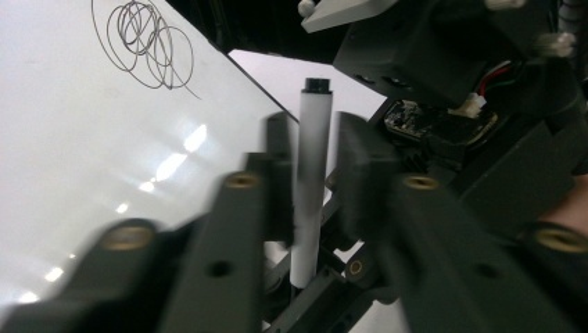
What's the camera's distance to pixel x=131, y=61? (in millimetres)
~223 millimetres
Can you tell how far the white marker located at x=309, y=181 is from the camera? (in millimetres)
~108 millimetres
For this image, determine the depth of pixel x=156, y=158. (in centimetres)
~21.0 centimetres
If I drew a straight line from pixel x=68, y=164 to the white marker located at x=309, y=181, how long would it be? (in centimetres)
~16.4 centimetres
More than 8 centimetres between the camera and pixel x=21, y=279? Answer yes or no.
Yes
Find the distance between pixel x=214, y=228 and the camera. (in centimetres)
~6.2 centimetres
